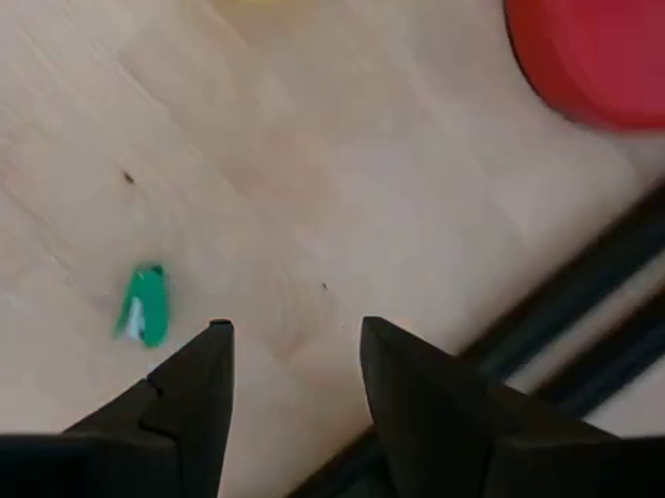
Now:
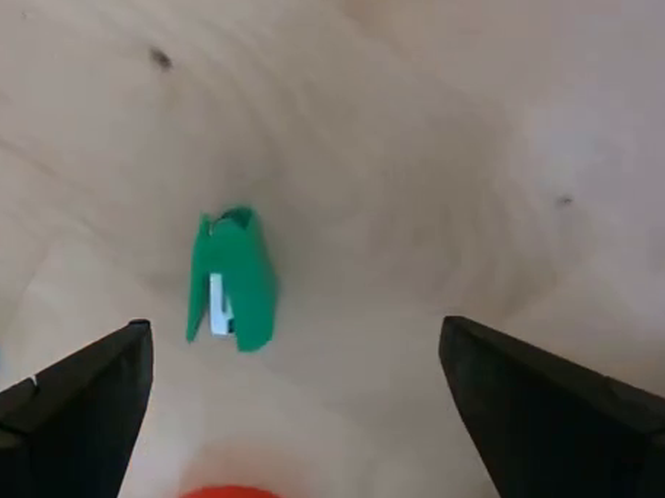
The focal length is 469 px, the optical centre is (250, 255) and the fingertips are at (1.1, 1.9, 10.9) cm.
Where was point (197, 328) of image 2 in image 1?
[120, 332]
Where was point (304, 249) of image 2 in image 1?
[188, 294]
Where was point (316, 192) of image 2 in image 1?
[199, 264]
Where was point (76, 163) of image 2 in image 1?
[62, 223]
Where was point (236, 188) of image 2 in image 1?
[156, 254]
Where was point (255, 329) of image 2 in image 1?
[155, 337]
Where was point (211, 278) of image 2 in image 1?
[134, 303]
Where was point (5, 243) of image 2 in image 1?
out of view
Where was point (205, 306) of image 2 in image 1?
[128, 320]
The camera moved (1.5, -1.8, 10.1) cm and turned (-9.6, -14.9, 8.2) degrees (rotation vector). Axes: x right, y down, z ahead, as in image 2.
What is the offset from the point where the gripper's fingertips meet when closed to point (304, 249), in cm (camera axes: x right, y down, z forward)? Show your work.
In image 1: (188, 294)
Lens distortion: small
With the camera's turn undone = (188, 294) rotated by (9.6, 14.9, -8.2) degrees = (311, 215)
Disparity in y = 215 - 249 = -34 px
Pixels from centre = 215 - 255 = -40 px
Depth = (focal length * move down - pixels from centre * move ahead) / disparity = (469 * (-1.8) - (-40) * 10.1) / (-34) = (-844.2 - (-404)) / (-34) = -440.2 / (-34) = 12.9 cm
Right of the camera = (x - centre x) * depth / focal length = (304 - 250) * 12.9 / 469 = 1.5 cm
Down from the camera = (y - centre y) * depth / focal length = (249 - 255) * 12.9 / 469 = -0.2 cm
Offset = (right, down, depth) - fingertips = (1.5, -0.2, 12.9) - (1.1, 1.9, 10.9) = (0.4, -2.1, 2.0) cm
Would closing now pinch that exact spot? no
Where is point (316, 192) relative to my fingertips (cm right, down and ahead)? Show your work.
In image 1: (199, 264)
Lens distortion: small, but the point shifts too little to triangulate reliably
Depth by eye ~ 12.6 cm
Right of the camera = (x - centre x) * depth / focal length = (316 - 250) * 12.6 / 469 = 1.8 cm
Down from the camera = (y - centre y) * depth / focal length = (192 - 255) * 12.6 / 469 = -1.7 cm
Offset = (right, down, depth) - fingertips = (1.8, -1.7, 12.6) - (1.1, 1.9, 10.9) = (0.7, -3.6, 1.7) cm
Would closing now pinch that exact spot? no
